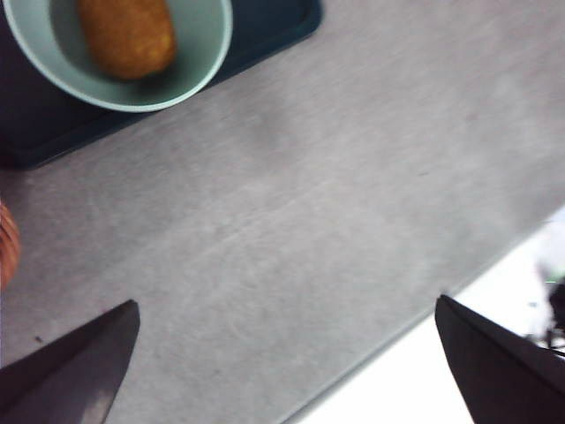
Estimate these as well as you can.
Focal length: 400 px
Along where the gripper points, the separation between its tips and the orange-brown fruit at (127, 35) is 0.161 m.
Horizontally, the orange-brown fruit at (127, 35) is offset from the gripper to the left.
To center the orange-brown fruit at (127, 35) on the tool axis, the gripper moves 0.099 m to the left and 0.086 m up.
